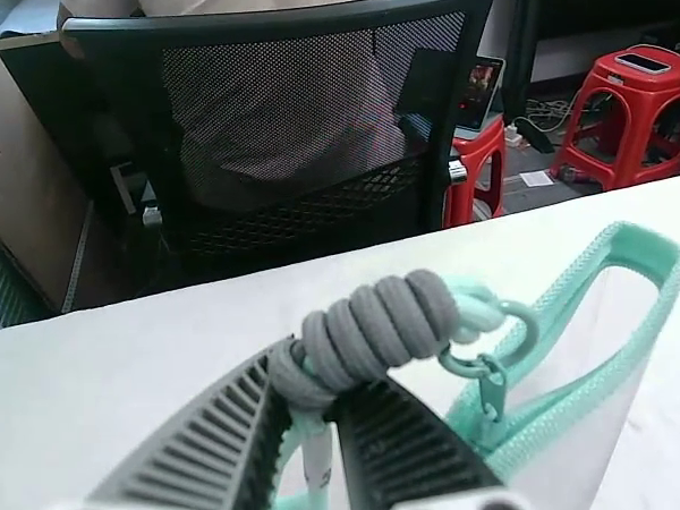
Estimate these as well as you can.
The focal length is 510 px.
Depth of the surface at column 329, row 400 from the viewer? [cm] Answer: ~11.2 cm
Which of the surface at column 368, row 263 and the surface at column 631, row 172 is at the front, depth-wise? Answer: the surface at column 368, row 263
For this image, determine the depth of the surface at column 167, row 168. [cm] Answer: ~72.2 cm
So which is further, the surface at column 438, row 41 or the surface at column 126, row 333? Answer: the surface at column 438, row 41
Work out how far the surface at column 203, row 24 is from the camera's viewpoint. [cm] Answer: ~57.1 cm
